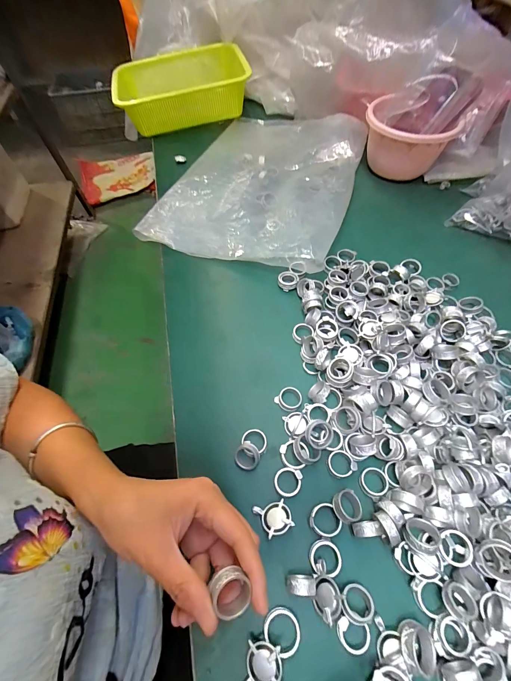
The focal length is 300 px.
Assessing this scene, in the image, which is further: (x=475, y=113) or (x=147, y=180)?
(x=147, y=180)

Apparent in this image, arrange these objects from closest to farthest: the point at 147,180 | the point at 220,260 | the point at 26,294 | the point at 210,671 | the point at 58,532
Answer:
the point at 58,532
the point at 210,671
the point at 220,260
the point at 26,294
the point at 147,180

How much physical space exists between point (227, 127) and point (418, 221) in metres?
0.411

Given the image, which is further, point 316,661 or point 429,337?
point 429,337

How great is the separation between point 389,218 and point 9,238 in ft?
5.192

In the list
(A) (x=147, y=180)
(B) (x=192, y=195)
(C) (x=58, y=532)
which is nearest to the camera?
(C) (x=58, y=532)

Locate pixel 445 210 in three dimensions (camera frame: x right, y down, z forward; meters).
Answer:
(0.315, -0.215, 0.491)

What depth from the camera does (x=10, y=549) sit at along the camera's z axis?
0.171 metres

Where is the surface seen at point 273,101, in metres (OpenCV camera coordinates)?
(0.036, -0.475, 0.591)

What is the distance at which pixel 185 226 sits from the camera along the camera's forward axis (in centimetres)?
46.9

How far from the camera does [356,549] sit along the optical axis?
258 mm

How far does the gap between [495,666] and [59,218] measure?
68.58 inches

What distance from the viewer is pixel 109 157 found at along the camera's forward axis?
1.852 meters

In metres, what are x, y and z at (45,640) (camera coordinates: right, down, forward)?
(-0.118, 0.168, 0.167)

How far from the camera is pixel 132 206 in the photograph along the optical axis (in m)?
1.669

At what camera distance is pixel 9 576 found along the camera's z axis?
16.5cm

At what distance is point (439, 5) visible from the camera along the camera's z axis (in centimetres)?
55.2

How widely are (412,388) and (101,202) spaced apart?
1.913 m

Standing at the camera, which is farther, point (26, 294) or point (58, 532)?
point (26, 294)

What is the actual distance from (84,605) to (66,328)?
4.737 feet

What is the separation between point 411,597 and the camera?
0.241 meters

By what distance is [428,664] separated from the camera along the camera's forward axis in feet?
0.682

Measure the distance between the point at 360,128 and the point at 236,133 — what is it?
0.236 meters
